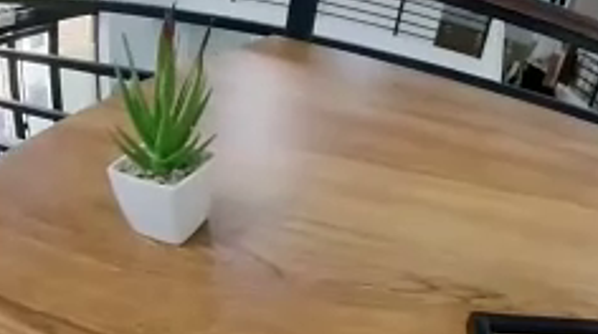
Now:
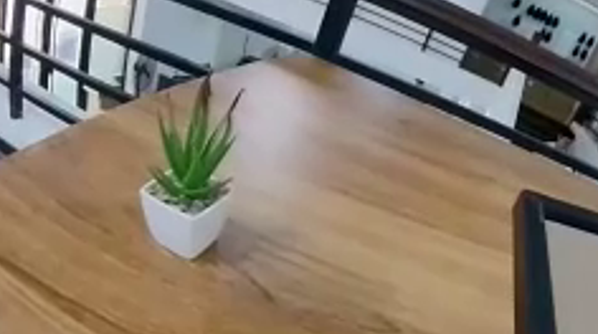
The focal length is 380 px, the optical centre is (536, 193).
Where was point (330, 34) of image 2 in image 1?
[300, 16]
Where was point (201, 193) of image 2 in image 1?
[179, 160]
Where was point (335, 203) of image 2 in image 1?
[338, 167]
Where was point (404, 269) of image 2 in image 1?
[428, 223]
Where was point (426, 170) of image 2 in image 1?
[429, 127]
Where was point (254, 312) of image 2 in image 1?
[263, 291]
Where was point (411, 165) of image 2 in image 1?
[412, 124]
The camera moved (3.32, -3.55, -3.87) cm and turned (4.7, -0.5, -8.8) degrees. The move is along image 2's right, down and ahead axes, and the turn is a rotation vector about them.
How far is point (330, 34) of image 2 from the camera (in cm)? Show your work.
Match in image 1: (300, 16)
Lens distortion: too large to triangulate
Estimated depth ≈ 83.8 cm
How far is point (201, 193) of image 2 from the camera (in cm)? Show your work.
Match in image 1: (179, 160)
Lens distortion: too large to triangulate
Estimated depth ≈ 21.5 cm
